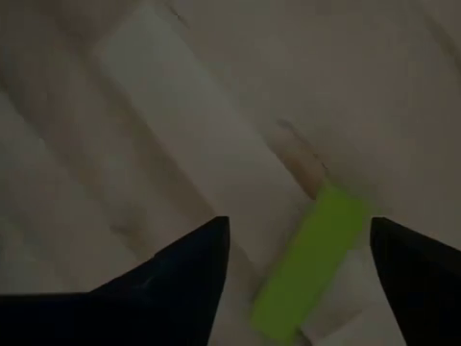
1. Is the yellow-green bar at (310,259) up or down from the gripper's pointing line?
down
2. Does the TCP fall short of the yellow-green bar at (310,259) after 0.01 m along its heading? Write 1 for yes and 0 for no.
1
